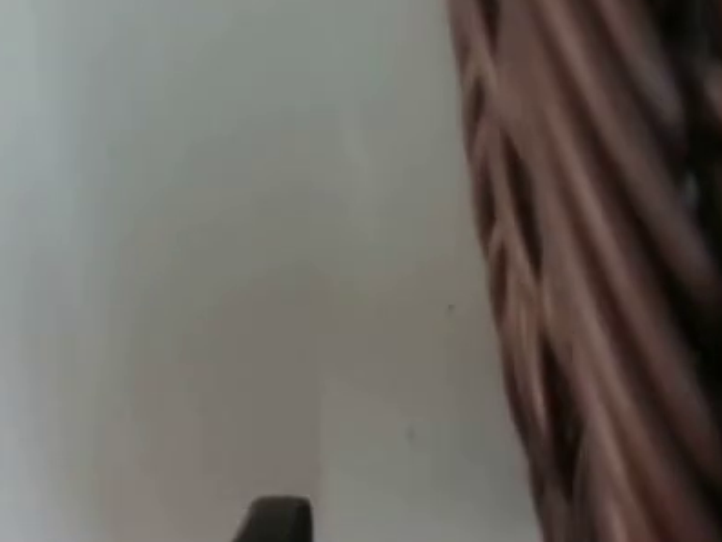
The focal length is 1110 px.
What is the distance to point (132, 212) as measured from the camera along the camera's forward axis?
0.135 m

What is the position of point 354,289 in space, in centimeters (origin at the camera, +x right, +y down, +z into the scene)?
(-0.1, 0.2, 14.4)

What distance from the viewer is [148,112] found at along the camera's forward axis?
13.5 cm

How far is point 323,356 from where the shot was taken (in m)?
0.143

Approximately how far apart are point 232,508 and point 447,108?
58 mm

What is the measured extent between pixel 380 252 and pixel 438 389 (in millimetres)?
20

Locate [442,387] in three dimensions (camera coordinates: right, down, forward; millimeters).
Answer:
(11, 15, 148)

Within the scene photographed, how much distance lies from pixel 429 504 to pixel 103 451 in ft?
0.142

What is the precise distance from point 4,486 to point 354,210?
5.4cm

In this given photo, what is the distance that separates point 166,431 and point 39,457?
15 mm

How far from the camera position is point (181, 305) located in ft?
0.449

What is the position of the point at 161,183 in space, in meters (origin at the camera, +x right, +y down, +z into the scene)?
(-0.024, -0.011, 0.136)

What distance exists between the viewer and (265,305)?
0.460 ft

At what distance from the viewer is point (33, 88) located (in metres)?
0.131

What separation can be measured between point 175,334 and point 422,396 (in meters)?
0.034

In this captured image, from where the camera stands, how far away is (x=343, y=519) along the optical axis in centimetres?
14.4

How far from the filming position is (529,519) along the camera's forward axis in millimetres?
153

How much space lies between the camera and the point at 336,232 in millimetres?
143
